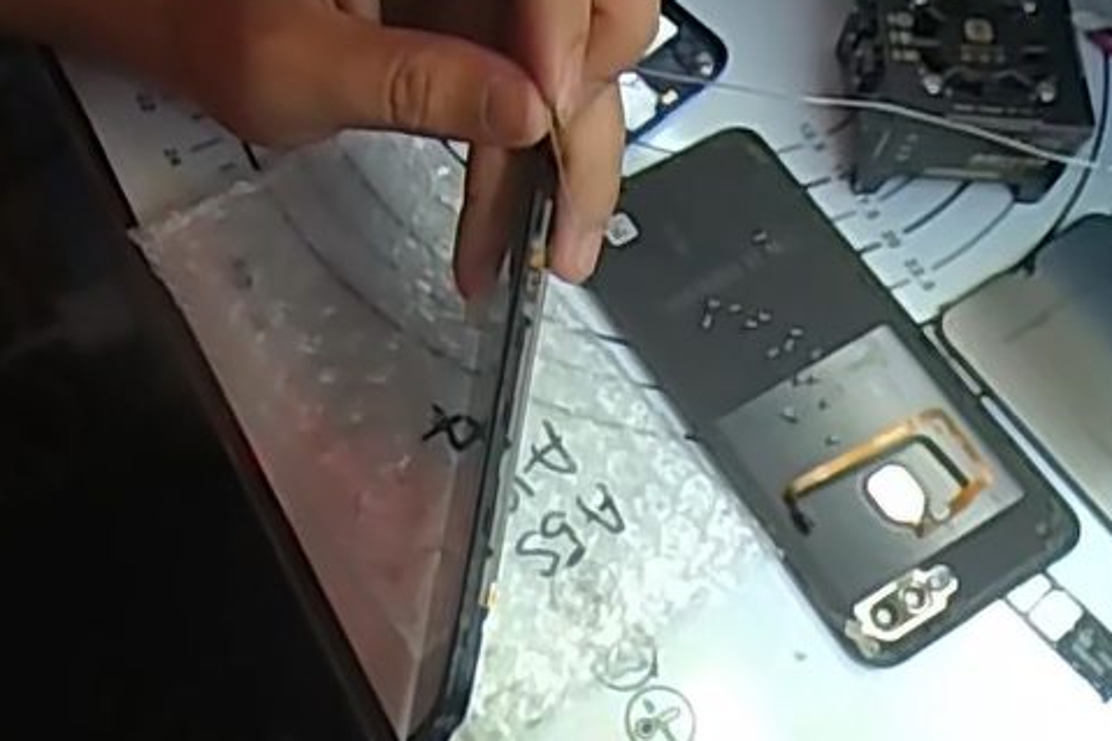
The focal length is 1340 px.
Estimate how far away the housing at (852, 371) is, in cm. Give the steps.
Edge pixels: (648, 166), (980, 610)
Real size ≈ 15.0 cm
Size in the image = sqrt((980 - 648)^2 + (610 - 166)^2) = 554 px
Distance = focal length * real size / size in the image = 1340 * 15.0 / 554 = 36.3 cm
